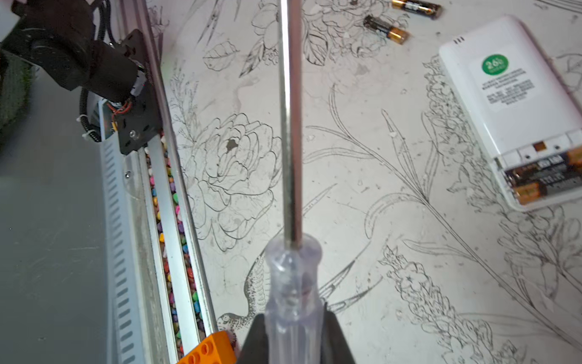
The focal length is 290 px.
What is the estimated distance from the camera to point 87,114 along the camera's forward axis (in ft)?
1.488

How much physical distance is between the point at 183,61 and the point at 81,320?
331 mm

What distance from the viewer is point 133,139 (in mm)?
379

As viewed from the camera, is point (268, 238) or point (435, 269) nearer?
point (435, 269)

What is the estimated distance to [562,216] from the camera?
181mm

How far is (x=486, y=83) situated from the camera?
19.9 centimetres

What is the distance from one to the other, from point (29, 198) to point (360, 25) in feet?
1.874

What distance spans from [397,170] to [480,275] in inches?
3.39

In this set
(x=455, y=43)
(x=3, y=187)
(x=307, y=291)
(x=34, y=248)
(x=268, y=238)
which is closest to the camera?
(x=307, y=291)

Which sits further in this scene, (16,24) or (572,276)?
(16,24)

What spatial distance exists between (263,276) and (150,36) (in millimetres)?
395

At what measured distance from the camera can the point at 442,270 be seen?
0.669 feet

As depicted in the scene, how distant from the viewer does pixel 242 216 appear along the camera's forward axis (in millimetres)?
290

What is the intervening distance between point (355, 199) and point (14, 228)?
56.6 centimetres

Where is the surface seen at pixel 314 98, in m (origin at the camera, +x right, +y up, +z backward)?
(0.023, 0.078, -0.283)

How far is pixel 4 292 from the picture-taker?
1.464 feet

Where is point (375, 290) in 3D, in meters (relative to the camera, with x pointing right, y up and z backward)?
(0.063, -0.076, -0.220)

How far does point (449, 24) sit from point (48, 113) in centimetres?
65.0

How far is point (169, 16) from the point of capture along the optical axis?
0.434m

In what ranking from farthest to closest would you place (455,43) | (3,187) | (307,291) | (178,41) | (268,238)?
(3,187) → (178,41) → (268,238) → (455,43) → (307,291)

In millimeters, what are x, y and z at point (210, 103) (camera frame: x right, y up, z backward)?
(-98, 90, -349)

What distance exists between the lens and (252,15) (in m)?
0.352

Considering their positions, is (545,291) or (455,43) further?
(455,43)
